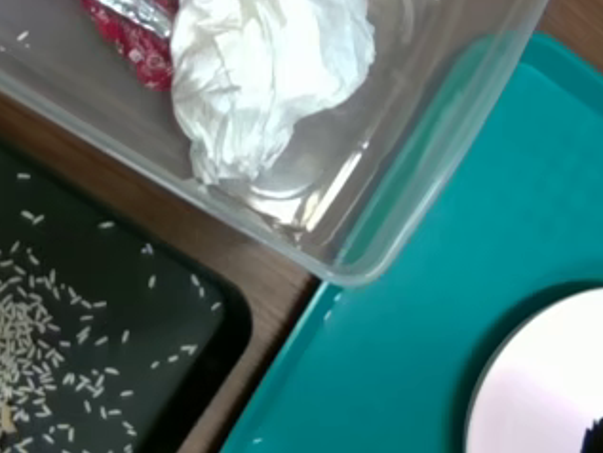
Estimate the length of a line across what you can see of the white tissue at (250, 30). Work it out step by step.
Actual span ≈ 10.0 cm
Edges: (174, 30), (371, 30)
Span in the image = 371 - 174 = 197 px
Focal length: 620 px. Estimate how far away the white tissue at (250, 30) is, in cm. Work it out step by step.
Distance from the camera = focal length × actual span / span in the image = 620 × 10.0 / 197 = 31.5 cm
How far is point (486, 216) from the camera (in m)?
0.37
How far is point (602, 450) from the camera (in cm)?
9.1
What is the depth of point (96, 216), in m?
0.33
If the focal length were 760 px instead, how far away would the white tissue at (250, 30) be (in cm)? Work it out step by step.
Distance from the camera = focal length × actual span / span in the image = 760 × 10.0 / 197 = 38.6 cm
